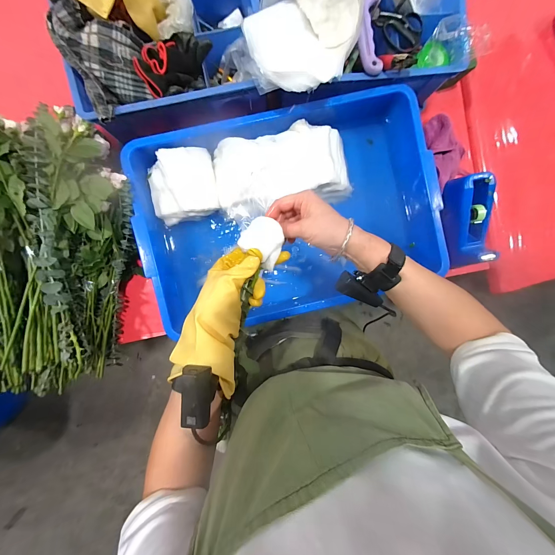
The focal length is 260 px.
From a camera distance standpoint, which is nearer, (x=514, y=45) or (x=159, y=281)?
(x=159, y=281)

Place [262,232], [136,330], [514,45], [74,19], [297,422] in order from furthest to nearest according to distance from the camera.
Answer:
[514,45], [136,330], [74,19], [262,232], [297,422]

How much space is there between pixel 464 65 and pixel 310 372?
622 millimetres

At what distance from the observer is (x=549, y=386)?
0.239 meters

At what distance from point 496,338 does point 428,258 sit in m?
0.284

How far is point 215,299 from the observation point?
33.2cm

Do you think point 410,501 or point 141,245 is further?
point 141,245

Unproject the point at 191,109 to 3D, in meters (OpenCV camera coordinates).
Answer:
(-0.171, -0.335, 0.511)

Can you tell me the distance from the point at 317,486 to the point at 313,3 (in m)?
0.670

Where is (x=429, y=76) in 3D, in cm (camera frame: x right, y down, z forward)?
(30.0, -39.6, 50.7)

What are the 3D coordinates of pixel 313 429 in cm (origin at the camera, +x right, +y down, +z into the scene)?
(3.7, 15.4, 26.0)

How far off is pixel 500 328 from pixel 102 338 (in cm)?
71.3

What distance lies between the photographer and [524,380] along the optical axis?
0.807 ft

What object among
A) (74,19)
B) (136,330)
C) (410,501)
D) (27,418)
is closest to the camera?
(410,501)

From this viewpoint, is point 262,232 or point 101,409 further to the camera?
point 101,409

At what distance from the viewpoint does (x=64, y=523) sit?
145.6 cm

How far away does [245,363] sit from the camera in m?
0.440

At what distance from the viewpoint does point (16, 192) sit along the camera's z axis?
0.435 meters

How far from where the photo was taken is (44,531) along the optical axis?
144.2cm

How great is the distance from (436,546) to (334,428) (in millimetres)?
104

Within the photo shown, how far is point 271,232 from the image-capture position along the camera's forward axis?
0.349 metres

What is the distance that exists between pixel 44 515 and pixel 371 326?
2.113m

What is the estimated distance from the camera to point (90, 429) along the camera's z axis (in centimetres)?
146.3
